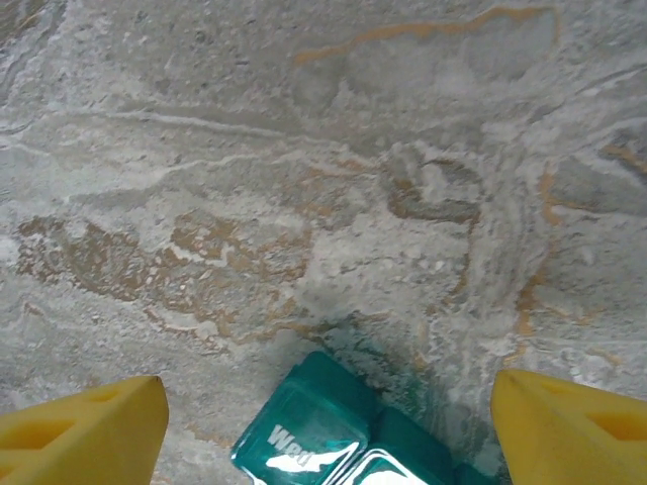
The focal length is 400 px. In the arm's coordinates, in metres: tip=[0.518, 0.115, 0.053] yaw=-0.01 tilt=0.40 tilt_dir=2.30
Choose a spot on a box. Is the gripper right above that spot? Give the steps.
Box: pixel (334, 435)
Where the gripper would land: (357, 338)
Gap right in the image ~ -0.003 m
Gap up in the image ~ -0.019 m
Image right, in the arm's axes = (cos(yaw), sin(yaw)) = (cos(-0.01), sin(-0.01)) = (1.000, -0.010)
Image up, in the arm's axes = (-sin(yaw), cos(yaw)) = (0.010, 1.000)
Move = gap right * image right + gap up * image up = -0.003 * (1.000, -0.010) + (-0.019) * (0.010, 1.000) = (-0.003, -0.019) m
Goal = tip + move = (0.518, 0.115) + (-0.003, -0.019) = (0.515, 0.096) m
Distance to move = sqrt((-0.003)**2 + (-0.019)**2) = 0.019 m
Lined up (within 0.02 m)? 0.019 < 0.02, so yes
